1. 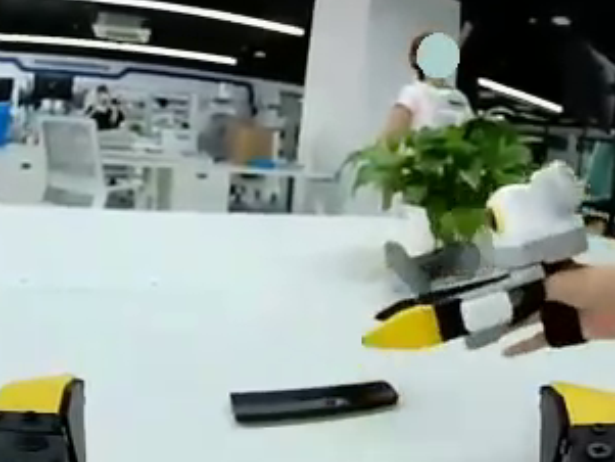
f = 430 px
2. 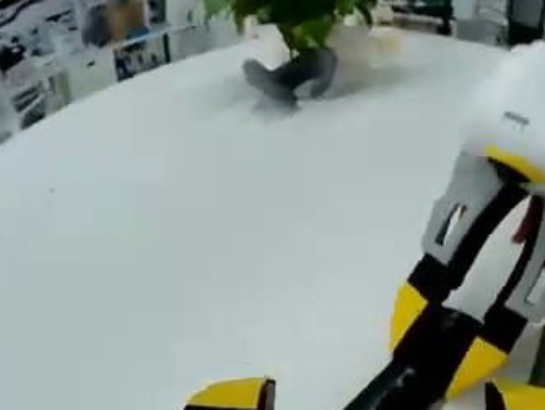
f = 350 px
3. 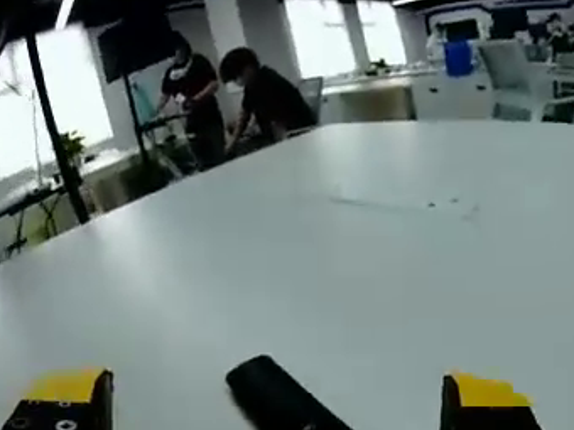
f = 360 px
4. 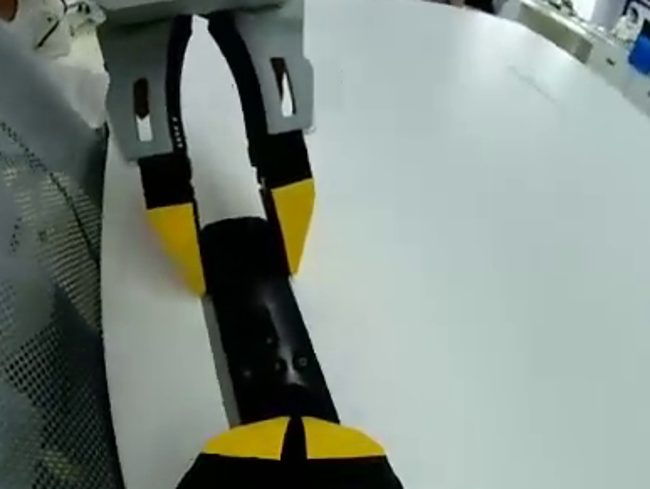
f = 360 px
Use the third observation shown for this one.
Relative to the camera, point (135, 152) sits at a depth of 79.6 inches.
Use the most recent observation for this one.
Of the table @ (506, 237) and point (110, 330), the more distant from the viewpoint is the table @ (506, 237).
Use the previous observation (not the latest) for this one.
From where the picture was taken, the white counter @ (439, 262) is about 12.5 inches away.
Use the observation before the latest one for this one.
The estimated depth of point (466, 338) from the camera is 8.7 inches.
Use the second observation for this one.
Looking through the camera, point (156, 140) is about 20.9 inches away.
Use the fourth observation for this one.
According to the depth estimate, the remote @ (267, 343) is 5.6 inches from the camera.
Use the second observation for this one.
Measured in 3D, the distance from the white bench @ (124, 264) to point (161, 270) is 1.8 inches.
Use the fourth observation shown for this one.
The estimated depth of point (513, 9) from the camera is 77.6 inches.
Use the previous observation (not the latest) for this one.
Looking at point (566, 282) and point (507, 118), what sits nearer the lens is point (566, 282).
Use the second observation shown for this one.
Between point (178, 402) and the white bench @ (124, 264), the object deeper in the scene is the white bench @ (124, 264).
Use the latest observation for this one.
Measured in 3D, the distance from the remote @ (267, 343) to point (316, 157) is 5.8 inches.
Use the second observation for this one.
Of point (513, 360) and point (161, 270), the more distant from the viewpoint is point (161, 270).
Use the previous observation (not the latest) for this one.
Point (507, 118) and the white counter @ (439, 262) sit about 73.5 inches from each other.
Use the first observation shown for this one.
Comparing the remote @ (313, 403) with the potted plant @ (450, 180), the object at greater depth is the potted plant.
